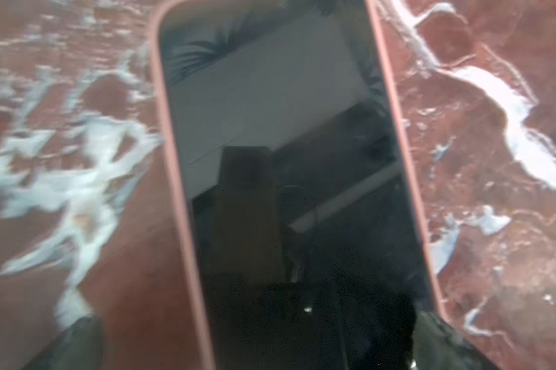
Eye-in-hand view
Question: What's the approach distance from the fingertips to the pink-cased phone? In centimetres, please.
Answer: 1.4 cm

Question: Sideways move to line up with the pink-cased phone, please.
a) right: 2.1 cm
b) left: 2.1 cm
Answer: b

